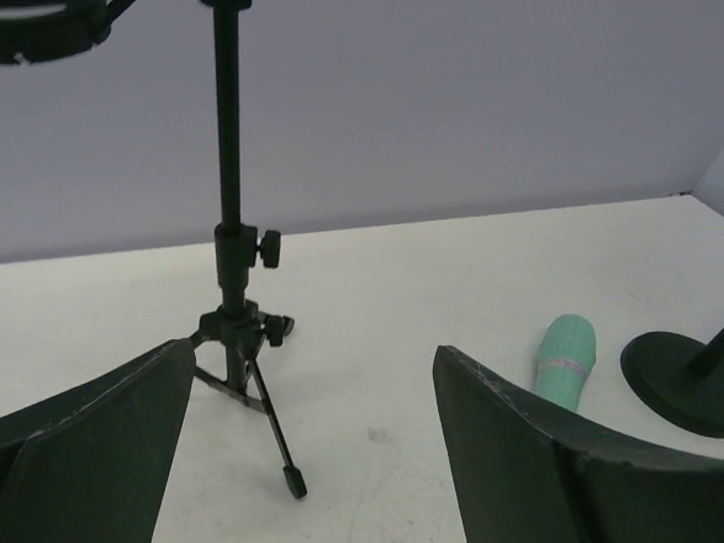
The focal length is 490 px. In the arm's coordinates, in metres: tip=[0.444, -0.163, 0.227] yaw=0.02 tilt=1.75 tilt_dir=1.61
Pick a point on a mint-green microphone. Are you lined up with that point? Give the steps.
Mint-green microphone: pixel (566, 353)
Spot straight below the gripper: below the picture
Gap right in the picture ≈ 0.218 m
Gap up in the picture ≈ 0.173 m
Picture right, in the arm's axes = (cos(yaw), sin(yaw)) = (cos(0.02), sin(0.02)) = (1.000, 0.020)
Picture up, in the arm's axes = (-sin(yaw), cos(yaw)) = (-0.020, 1.000)
Move = gap right · picture right + gap up · picture up = 0.218 · (1.000, 0.020) + 0.173 · (-0.020, 1.000) = (0.215, 0.177) m
Goal = tip + move = (0.444, -0.163) + (0.215, 0.177) = (0.659, 0.014) m
Distance to move = √(0.215² + 0.177²) = 0.278 m
Lined up (within 0.02 m)? 0.278 ≥ 0.02, so no
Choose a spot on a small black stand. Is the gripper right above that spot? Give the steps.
Small black stand: pixel (672, 372)
Spot straight below the gripper: below the picture
Gap right in the picture ≈ 0.332 m
Gap up in the picture ≈ 0.183 m
Picture right, in the arm's axes = (cos(yaw), sin(yaw)) = (cos(0.02), sin(0.02)) = (1.000, 0.020)
Picture up, in the arm's axes = (-sin(yaw), cos(yaw)) = (-0.020, 1.000)
Move = gap right · picture right + gap up · picture up = 0.332 · (1.000, 0.020) + 0.183 · (-0.020, 1.000) = (0.328, 0.190) m
Goal = tip + move = (0.444, -0.163) + (0.328, 0.190) = (0.772, 0.027) m
Distance to move = √(0.328² + 0.190²) = 0.379 m
Lined up (within 0.02 m)? 0.379 ≥ 0.02, so no
